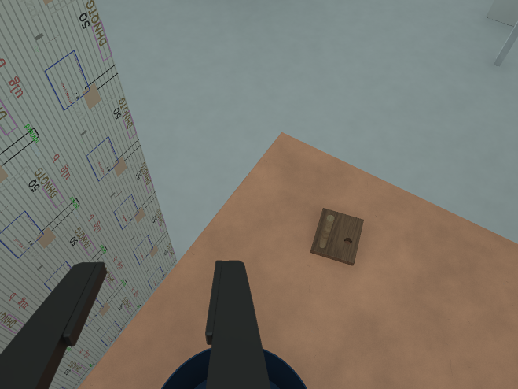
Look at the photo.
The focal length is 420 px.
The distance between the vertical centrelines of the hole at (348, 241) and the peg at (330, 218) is 3.2 cm.
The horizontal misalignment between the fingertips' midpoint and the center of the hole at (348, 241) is 23.0 cm.
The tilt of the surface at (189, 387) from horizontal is 85°.
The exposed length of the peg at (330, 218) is 6.3 cm.
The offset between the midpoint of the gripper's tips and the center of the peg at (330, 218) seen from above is 20.7 cm.
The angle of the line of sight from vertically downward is 34°.
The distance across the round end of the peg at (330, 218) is 0.8 cm.
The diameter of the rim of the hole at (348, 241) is 0.9 cm.
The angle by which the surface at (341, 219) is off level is 0°.
